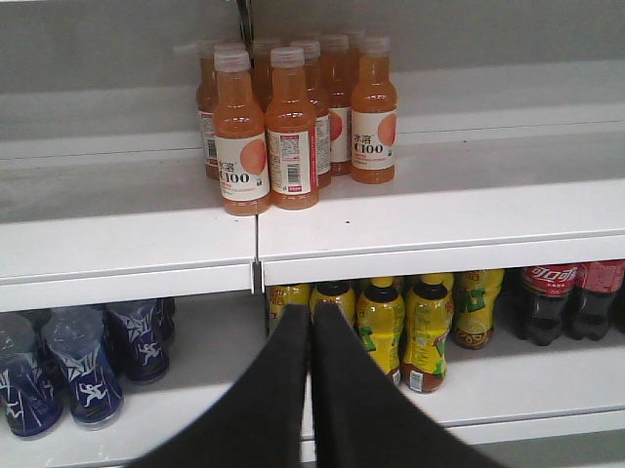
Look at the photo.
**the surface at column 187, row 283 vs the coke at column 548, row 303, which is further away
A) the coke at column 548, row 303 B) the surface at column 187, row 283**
A)

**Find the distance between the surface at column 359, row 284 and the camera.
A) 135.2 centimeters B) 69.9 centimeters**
B)

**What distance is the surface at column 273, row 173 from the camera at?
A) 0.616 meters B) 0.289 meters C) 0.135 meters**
A)

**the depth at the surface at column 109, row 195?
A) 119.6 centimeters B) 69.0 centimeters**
B)

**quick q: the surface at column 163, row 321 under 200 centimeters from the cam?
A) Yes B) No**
A)

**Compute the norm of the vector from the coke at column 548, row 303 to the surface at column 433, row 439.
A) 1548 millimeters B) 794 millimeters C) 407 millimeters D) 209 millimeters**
B)

